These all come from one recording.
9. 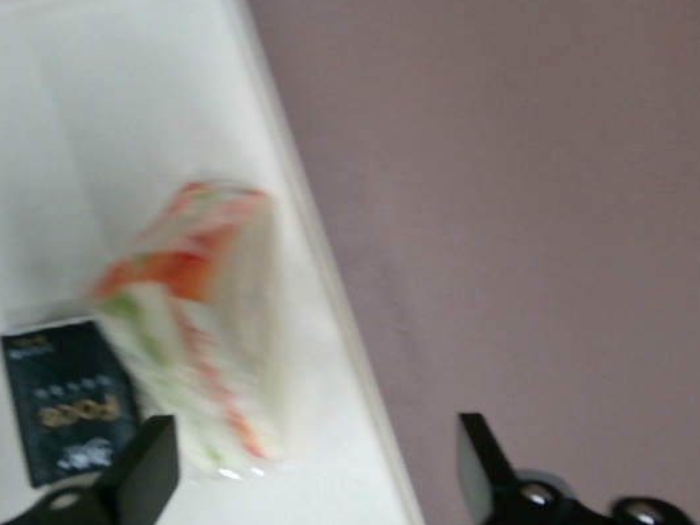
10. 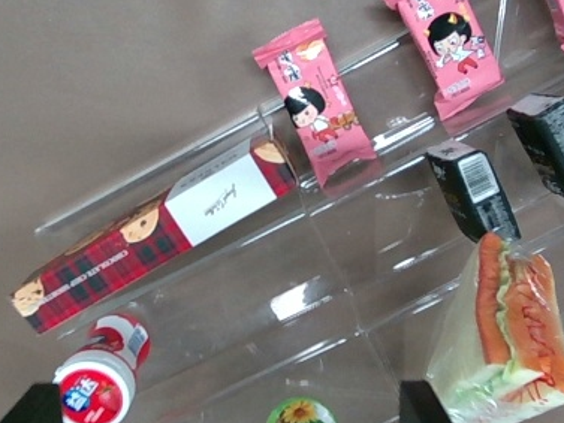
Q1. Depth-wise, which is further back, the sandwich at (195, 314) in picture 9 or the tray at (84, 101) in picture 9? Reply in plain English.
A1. It would be the tray.

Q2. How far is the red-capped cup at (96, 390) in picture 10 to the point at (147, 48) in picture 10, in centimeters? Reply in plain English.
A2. 29.0 cm

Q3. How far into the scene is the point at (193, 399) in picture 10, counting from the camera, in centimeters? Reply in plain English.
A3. I'd say 57.0 cm.

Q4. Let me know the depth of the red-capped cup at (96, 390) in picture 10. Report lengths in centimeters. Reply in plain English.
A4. Approximately 39.4 cm.

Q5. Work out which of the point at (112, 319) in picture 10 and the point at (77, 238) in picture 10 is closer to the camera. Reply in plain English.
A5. The point at (112, 319) in picture 10 is the nearer one.

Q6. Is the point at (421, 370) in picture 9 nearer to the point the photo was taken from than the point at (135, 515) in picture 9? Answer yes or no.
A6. no

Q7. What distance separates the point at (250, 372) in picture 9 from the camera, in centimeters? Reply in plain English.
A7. Close to 24.3 cm.

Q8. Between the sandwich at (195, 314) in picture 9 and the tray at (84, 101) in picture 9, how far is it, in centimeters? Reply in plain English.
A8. Looks like 14.2 cm.

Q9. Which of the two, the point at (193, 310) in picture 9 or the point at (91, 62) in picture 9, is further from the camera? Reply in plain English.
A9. The point at (91, 62) in picture 9 is further.

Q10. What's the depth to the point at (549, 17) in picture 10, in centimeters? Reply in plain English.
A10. Looks like 50.0 cm.

